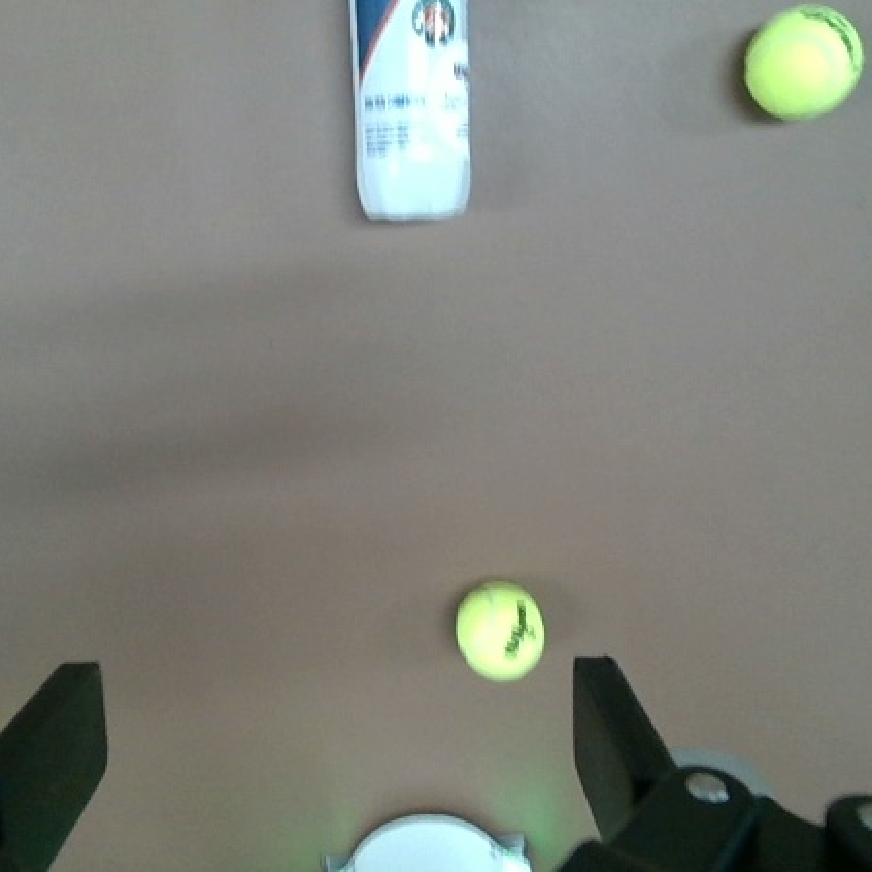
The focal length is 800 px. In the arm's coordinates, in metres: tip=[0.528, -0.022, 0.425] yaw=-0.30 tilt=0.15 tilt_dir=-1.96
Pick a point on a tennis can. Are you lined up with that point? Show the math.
Tennis can: pixel (409, 69)
Where the gripper would land: (379, 307)
Offset right in the picture ≈ 0.022 m
Offset up in the picture ≈ 0.156 m
Picture right, in the arm's axes = (cos(yaw), sin(yaw)) = (cos(-0.30), sin(-0.30)) = (0.955, -0.296)
Picture up, in the arm's axes = (-sin(yaw), cos(yaw)) = (0.296, 0.955)
Move = offset right × picture right + offset up × picture up = 0.022 × (0.955, -0.296) + 0.156 × (0.296, 0.955) = (0.067, 0.142) m
Target = tip + move = (0.528, -0.022) + (0.067, 0.142) = (0.595, 0.120) m
Distance to move = √(0.067² + 0.142²) = 0.157 m
Lined up (within 0.02 m)? 0.157 ≥ 0.02, so no
